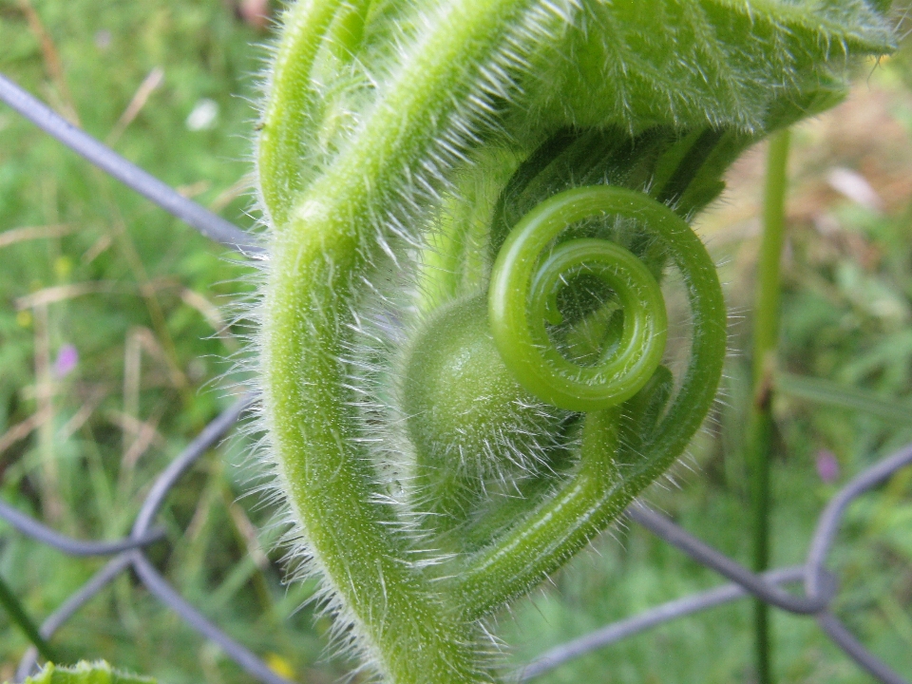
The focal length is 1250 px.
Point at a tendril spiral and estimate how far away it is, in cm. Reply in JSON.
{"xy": [543, 284], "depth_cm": 11.4}
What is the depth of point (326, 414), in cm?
11.7
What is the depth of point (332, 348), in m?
0.116
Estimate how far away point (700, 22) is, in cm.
10.4
